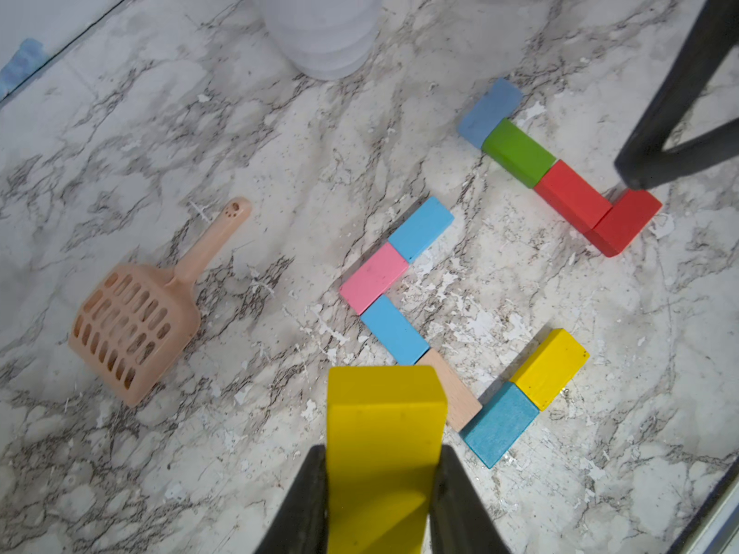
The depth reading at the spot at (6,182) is 12.5 inches.
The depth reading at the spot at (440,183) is 11.8 inches.
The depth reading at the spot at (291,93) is 12.7 inches.
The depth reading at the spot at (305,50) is 10.9 inches.
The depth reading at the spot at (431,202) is 11.1 inches.
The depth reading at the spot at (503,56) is 12.6 inches.
